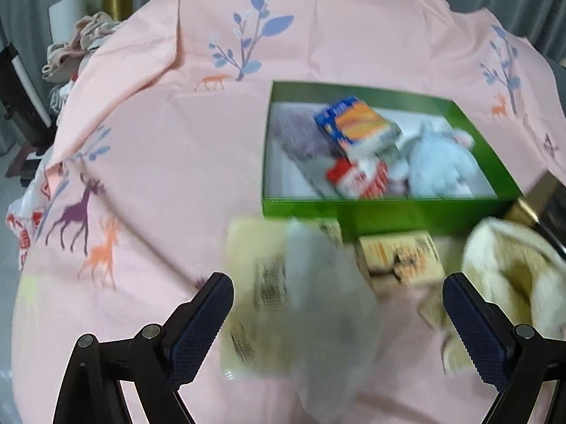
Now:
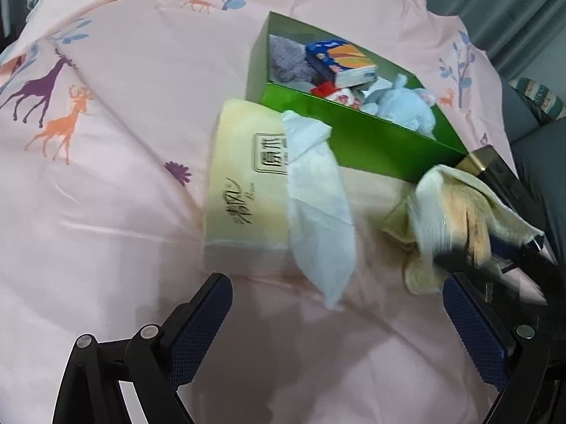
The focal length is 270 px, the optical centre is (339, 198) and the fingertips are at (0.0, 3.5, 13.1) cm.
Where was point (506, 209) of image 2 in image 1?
[562, 268]
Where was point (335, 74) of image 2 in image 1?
[345, 151]
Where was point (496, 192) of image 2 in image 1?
[553, 242]
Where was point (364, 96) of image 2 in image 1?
[396, 150]
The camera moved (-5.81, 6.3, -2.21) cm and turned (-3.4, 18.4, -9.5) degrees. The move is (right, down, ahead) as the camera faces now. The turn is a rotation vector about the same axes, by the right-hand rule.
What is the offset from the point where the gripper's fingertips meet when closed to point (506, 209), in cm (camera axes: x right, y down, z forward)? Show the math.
In image 1: (562, 268)
Lens distortion: too large to triangulate
Depth by eye ≈ 24.6 cm
Right of the camera ≈ 17.7 cm
Down from the camera ≈ 1.2 cm
Offset = (right, down, depth) - fingertips = (17.7, 1.2, 24.6) - (0.0, 3.5, 13.1) = (17.7, -2.3, 11.5) cm
Between the fingers? no
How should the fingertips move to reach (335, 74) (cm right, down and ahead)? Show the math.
In image 1: (345, 151)
Lens distortion: small
With the camera's turn undone = (345, 151) rotated by (3.4, -18.4, 9.5) degrees = (265, 126)
Disparity in x = 265 - 335 = -70 px
Pixels from centre = 265 - 339 = -74 px
Depth = (focal length × move right - pixels from centre × move ahead) / disparity = (270 × (-5.81) - (-74) × (-2.21)) / (-70) = (-1568.7 - 163.54) / (-70) = -1732.24 / (-70) = 24.7 cm
Right of the camera ≈ -0.4 cm
Down from the camera ≈ -12.2 cm
Offset = (right, down, depth) - fingertips = (-0.4, -12.2, 24.7) - (0.0, 3.5, 13.1) = (-0.4, -15.7, 11.6) cm
Between the fingers? no
